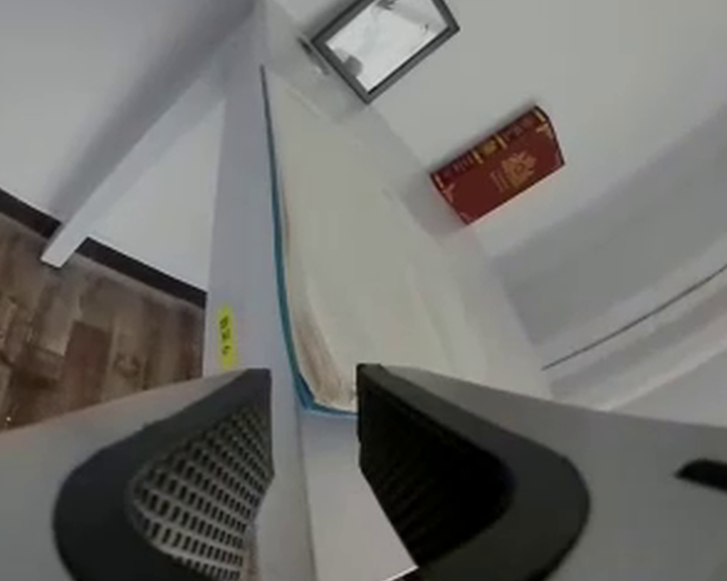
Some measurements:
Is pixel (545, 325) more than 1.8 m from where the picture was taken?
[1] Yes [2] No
2

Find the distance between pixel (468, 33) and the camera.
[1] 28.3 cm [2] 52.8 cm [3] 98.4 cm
2

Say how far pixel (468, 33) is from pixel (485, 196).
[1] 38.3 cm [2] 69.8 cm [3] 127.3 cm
1

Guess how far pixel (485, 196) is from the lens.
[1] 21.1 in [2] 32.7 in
2

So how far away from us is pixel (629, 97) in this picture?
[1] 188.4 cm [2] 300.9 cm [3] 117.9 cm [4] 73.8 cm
4

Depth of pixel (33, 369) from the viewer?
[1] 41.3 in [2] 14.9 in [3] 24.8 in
3

